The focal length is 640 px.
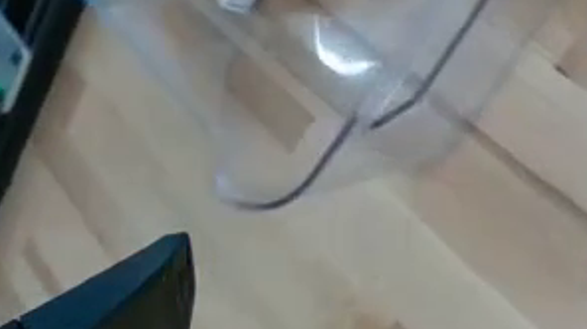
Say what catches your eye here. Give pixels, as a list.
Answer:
- clear tray [371,26]

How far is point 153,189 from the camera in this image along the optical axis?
1.321ft

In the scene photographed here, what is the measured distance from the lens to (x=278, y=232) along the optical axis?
0.341 m

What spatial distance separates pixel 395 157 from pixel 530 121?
0.065 metres

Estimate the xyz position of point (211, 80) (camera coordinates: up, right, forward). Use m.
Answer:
(0.048, -0.046, 0.372)

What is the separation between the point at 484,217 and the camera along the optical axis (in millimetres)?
269

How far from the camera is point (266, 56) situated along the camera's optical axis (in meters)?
0.346

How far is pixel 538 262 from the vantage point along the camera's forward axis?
255mm

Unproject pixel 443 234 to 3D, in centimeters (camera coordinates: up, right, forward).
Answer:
(-3.1, 6.7, 28.2)

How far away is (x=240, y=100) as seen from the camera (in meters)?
0.357

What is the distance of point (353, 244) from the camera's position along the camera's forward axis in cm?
31.1

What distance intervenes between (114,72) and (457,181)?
250 millimetres

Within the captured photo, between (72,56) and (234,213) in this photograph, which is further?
(72,56)

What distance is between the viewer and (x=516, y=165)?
261mm

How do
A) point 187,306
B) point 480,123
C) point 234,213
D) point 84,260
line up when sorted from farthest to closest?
point 84,260 > point 234,213 > point 480,123 > point 187,306

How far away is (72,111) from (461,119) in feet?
0.946

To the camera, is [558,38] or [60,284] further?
[60,284]

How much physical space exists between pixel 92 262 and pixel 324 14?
237mm
